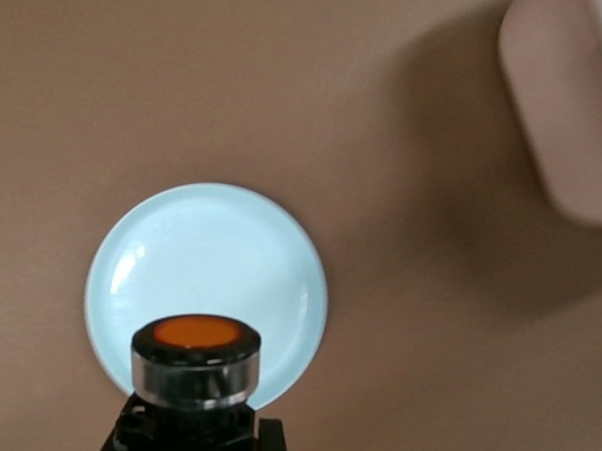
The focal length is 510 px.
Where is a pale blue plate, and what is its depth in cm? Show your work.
Location: (203, 249)
Endpoints: (88, 277), (326, 306)
Span in pixels = sqrt((326 - 88)^2 + (306 - 277)^2) = 240 px
Real span ≈ 18.6 cm
Distance = focal length * real span / span in pixels = 510 * 18.6 / 240 = 39.5 cm
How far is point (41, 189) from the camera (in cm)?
40.0
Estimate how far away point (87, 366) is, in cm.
41.2
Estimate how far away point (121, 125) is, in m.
0.398
